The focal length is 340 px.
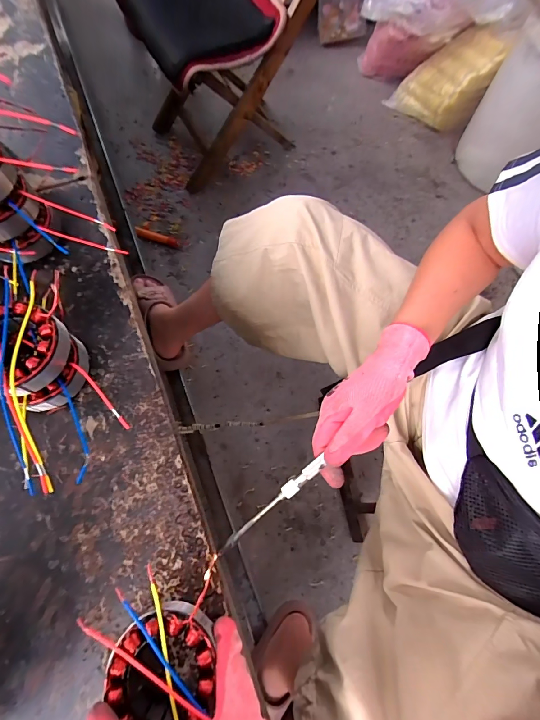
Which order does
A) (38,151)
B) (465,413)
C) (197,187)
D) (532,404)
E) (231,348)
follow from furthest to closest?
(197,187)
(231,348)
(38,151)
(465,413)
(532,404)

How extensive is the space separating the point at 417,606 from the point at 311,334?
1.375 feet

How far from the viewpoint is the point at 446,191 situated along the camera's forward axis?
3.829 ft

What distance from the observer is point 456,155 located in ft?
3.985

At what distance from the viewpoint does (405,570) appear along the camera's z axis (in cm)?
39.4

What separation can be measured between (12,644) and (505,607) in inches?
17.71

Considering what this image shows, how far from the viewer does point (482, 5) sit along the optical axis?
3.122 feet

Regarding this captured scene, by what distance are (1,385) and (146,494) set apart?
163 mm

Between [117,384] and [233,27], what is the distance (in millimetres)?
1015

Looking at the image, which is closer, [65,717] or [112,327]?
[65,717]

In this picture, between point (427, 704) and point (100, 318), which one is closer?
point (427, 704)

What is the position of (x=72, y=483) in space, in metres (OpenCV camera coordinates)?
(-0.198, 0.124, 0.345)

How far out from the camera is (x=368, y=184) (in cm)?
115.5

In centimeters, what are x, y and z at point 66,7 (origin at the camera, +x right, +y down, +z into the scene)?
(-84.0, -145.3, 141.9)

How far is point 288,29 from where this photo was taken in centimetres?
83.4

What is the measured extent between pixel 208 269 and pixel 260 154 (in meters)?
0.476

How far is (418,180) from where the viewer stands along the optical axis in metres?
1.185

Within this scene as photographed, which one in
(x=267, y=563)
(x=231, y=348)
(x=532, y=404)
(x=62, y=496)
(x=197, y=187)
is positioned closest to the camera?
(x=532, y=404)

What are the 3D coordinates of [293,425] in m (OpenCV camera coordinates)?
(0.061, 0.170, 0.899)

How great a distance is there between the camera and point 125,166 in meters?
1.159

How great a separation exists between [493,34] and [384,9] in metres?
0.337

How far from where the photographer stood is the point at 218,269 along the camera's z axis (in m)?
0.613

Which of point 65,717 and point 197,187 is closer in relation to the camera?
point 65,717
